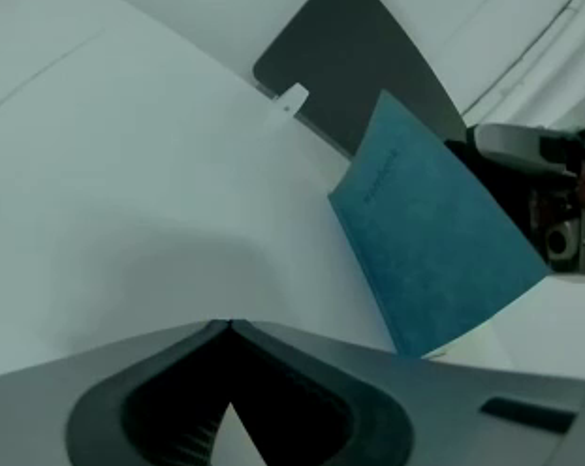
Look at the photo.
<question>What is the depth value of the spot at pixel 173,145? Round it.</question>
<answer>roughly 21 cm</answer>
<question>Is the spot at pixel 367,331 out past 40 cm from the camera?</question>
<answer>no</answer>
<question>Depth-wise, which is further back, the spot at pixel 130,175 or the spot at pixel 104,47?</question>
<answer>the spot at pixel 104,47</answer>
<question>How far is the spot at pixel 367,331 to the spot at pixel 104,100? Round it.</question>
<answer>roughly 32 cm</answer>
